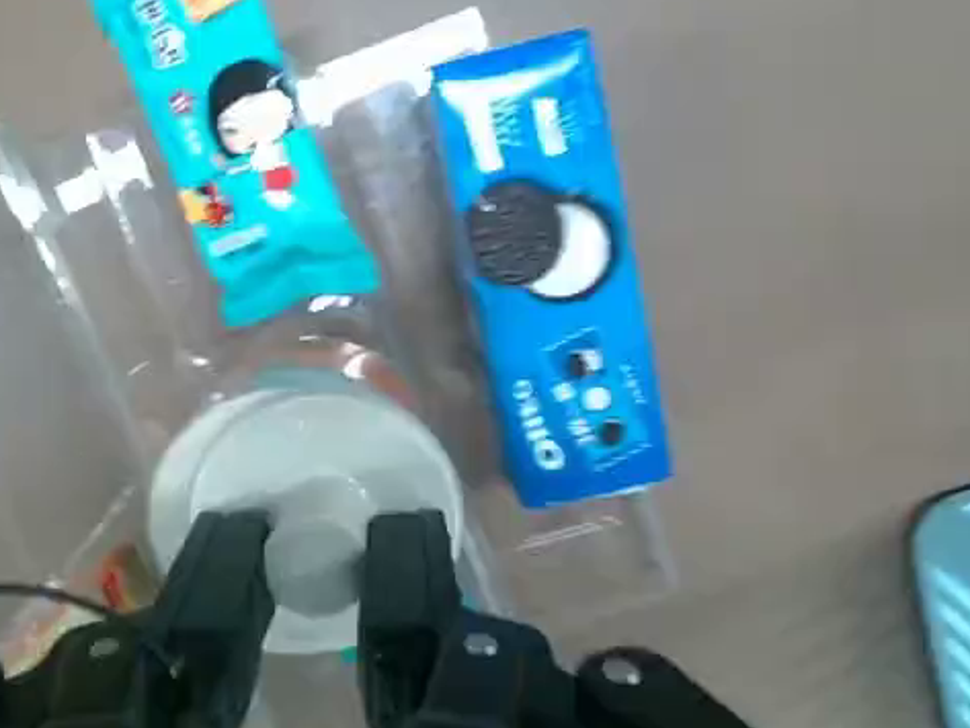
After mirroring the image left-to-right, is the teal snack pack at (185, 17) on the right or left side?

right

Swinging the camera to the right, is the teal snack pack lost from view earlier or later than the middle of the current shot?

earlier

